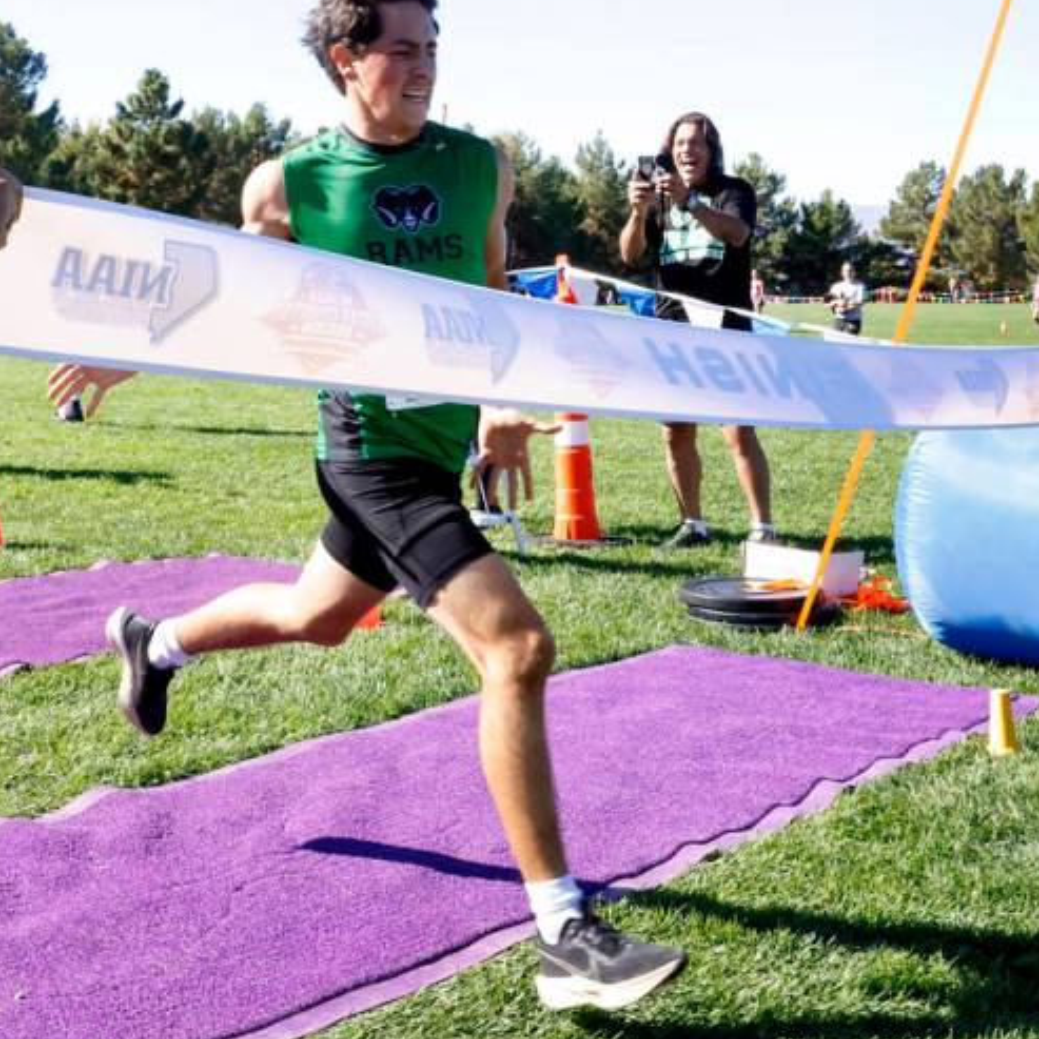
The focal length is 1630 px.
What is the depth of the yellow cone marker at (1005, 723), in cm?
525.4
